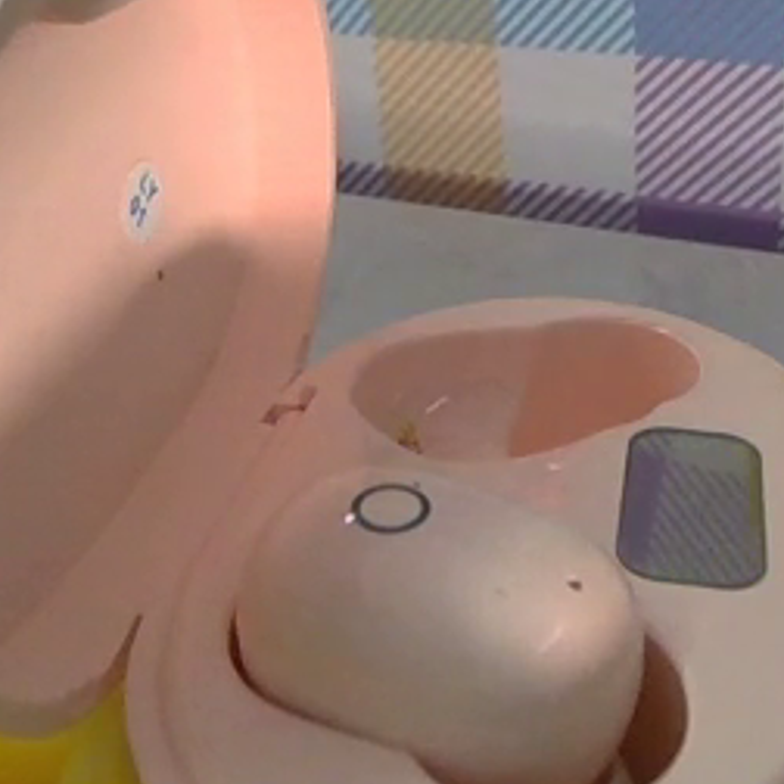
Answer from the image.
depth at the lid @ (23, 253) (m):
0.064
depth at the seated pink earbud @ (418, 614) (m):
0.057
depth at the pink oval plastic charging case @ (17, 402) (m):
0.062
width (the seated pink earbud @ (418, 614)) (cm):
1.3
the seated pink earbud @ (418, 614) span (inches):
0.8
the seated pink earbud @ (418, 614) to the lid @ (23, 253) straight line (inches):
1.1
